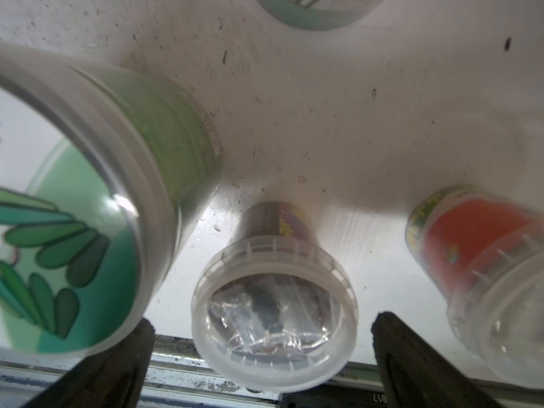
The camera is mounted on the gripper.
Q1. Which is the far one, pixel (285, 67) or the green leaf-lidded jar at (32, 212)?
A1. pixel (285, 67)

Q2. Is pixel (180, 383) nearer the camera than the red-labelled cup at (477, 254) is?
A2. no

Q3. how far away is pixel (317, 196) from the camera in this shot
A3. about 14cm

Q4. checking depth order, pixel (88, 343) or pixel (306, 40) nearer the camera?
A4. pixel (88, 343)

